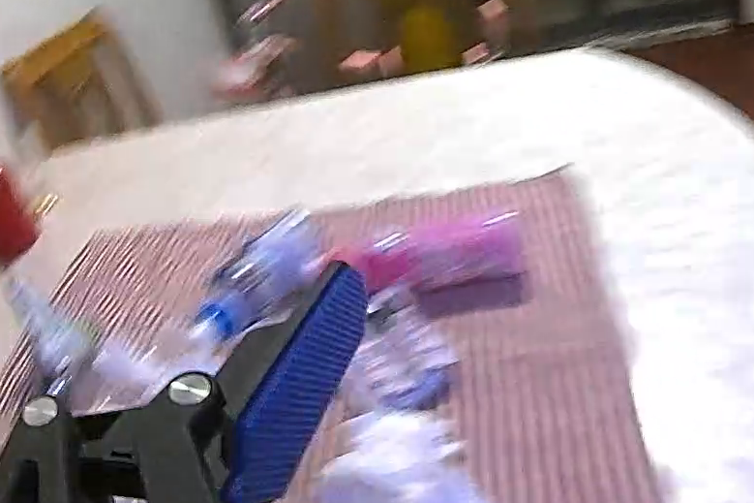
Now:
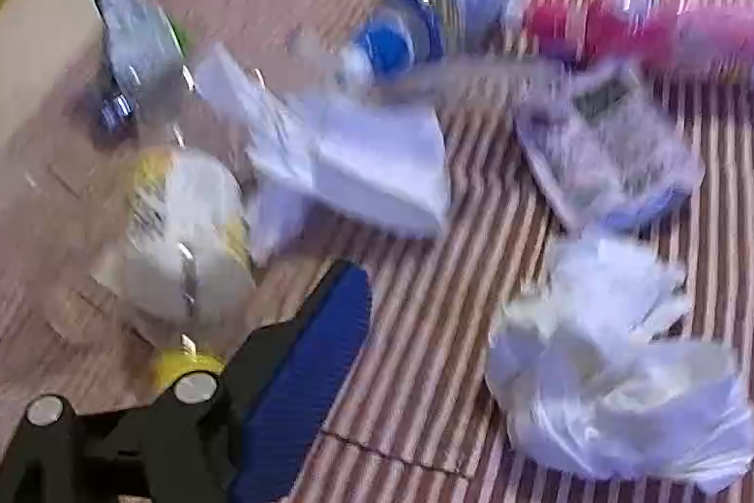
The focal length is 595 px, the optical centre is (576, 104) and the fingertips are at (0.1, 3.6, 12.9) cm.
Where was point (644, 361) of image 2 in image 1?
[411, 486]
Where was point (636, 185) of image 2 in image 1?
[412, 372]
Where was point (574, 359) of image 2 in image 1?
[372, 493]
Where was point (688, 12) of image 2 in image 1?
[421, 238]
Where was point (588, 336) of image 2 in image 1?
[379, 478]
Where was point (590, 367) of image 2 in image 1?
[384, 497]
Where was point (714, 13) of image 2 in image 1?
[441, 232]
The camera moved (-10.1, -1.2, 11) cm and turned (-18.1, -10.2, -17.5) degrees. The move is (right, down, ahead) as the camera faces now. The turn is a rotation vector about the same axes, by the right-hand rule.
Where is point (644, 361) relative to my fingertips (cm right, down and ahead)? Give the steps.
In image 1: (411, 486)
Lens distortion: too large to triangulate
Depth by eye ≈ 18.5 cm
Right of the camera ≈ 2.3 cm
Down from the camera ≈ 8.6 cm
Offset = (right, down, depth) - fingertips = (2.3, 8.6, 18.5) - (0.1, 3.6, 12.9) = (2.2, 5.0, 5.6) cm
Between the fingers? no
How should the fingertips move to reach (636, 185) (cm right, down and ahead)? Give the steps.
In image 1: (412, 372)
Lens distortion: too large to triangulate
Depth by eye ≈ 27.9 cm
Right of the camera = (x - centre x) · depth / focal length = (636 - 576) · 27.9 / 595 = 2.8 cm
Down from the camera = (y - centre y) · depth / focal length = (185 - 104) · 27.9 / 595 = 3.8 cm
Offset = (right, down, depth) - fingertips = (2.8, 3.8, 27.9) - (0.1, 3.6, 12.9) = (2.7, 0.2, 15.0) cm
Between the fingers? no
